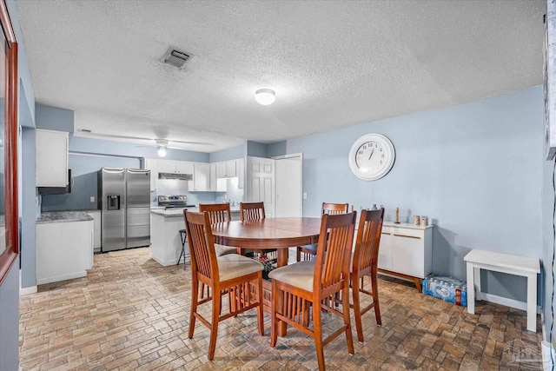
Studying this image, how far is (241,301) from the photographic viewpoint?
241 centimetres

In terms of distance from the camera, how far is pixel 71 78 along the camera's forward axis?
251cm

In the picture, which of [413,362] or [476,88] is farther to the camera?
[476,88]

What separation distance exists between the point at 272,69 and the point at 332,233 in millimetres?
1521

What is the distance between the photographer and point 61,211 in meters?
4.91

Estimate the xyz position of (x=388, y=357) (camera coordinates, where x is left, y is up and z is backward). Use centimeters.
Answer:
(-81, -126, -189)

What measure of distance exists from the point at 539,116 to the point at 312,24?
8.77 feet

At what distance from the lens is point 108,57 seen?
6.91 feet

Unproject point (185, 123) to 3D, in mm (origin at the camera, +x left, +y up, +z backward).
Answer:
(1493, 995, -4172)

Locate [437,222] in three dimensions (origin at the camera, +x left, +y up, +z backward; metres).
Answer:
(-2.05, -0.48, -3.33)

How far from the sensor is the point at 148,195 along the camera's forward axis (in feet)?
18.4

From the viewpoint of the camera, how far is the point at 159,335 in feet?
7.02

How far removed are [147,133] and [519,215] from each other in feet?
18.3

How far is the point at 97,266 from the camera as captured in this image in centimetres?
409

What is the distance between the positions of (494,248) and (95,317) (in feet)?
13.8

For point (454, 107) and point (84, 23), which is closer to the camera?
point (84, 23)

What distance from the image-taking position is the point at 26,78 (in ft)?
7.29

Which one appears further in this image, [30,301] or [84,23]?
[30,301]

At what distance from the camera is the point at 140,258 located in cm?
455

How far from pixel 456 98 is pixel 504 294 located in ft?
7.25

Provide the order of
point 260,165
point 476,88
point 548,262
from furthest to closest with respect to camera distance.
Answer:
point 260,165 > point 476,88 > point 548,262

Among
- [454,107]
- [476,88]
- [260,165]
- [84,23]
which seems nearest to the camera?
[84,23]

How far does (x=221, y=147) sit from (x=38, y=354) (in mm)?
4969
